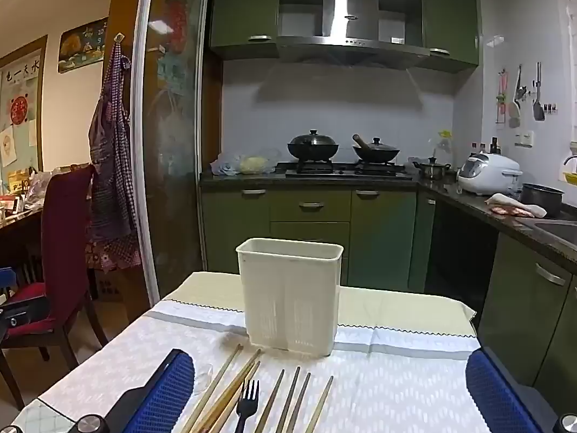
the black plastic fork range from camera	39.0 cm
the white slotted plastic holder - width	13.6 cm
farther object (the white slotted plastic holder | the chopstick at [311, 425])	the white slotted plastic holder
